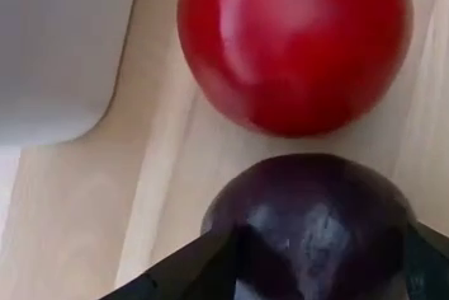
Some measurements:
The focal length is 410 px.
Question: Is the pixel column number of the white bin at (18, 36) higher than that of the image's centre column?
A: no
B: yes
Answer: A

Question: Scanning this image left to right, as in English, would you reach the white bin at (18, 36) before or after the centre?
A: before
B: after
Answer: A

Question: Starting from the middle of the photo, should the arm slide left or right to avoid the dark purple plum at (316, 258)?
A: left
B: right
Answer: A

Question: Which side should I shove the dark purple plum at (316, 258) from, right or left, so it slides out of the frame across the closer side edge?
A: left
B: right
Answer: A

